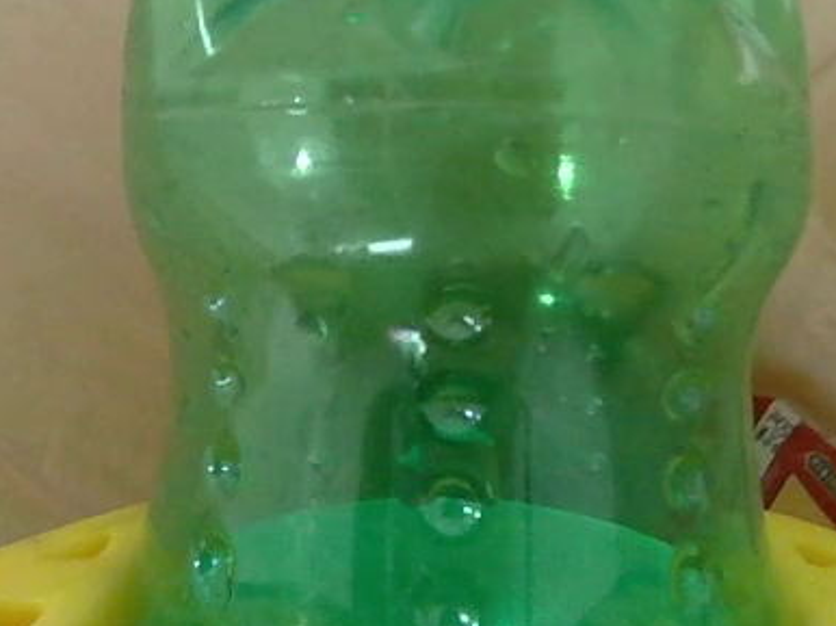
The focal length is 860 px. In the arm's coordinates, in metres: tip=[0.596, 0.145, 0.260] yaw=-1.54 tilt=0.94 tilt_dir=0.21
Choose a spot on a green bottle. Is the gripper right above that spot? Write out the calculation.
Green bottle: pixel (458, 308)
Where the gripper would land: (451, 557)
Gap right in the picture ~ 0.009 m
Gap up in the picture ~ 0.014 m
Picture right, in the arm's axes = (cos(yaw), sin(yaw)) = (cos(-1.54), sin(-1.54)) = (0.031, -1.000)
Picture up, in the arm's axes = (-sin(yaw), cos(yaw)) = (1.000, 0.031)
Move = gap right * picture right + gap up * picture up = 0.009 * (0.031, -1.000) + 0.014 * (1.000, 0.031) = (0.014, -0.009) m
Target = tip + move = (0.596, 0.145) + (0.014, -0.009) = (0.610, 0.136) m
Distance to move = sqrt(0.014**2 + (-0.009)**2) = 0.017 m
Lined up (within 0.02 m)? 0.017 < 0.02, so yes
